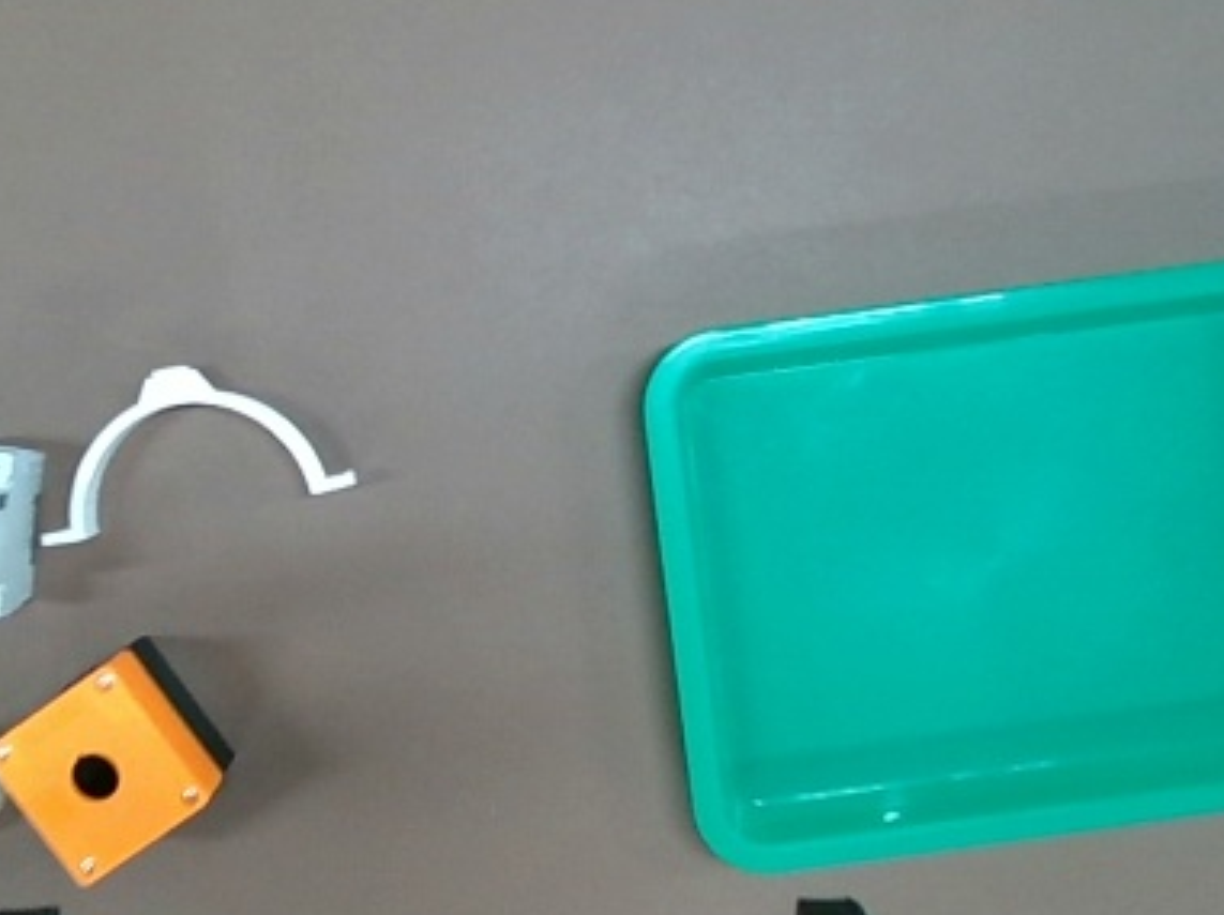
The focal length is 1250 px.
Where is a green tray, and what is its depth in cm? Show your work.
Pixel: (1013, 573)
Edges: (984, 293), (1054, 834)
Apparent span = √((1054 − 984)² + (834 − 293)²) = 546 px
Actual span ≈ 26.4 cm
Distance = focal length × actual span / apparent span = 1250 × 26.4 / 546 = 60.4 cm
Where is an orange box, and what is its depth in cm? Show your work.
Pixel: (114, 759)
Edges: (31, 822), (198, 703)
Apparent span = √((198 − 31)² + (822 − 703)²) = 205 px
Actual span ≈ 9.1 cm
Distance = focal length × actual span / apparent span = 1250 × 9.1 / 205 = 55.5 cm
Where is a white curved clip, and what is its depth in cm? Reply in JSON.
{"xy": [171, 386], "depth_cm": 58.6}
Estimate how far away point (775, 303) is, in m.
0.60
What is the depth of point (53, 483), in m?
0.60
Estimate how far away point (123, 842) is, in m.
0.56
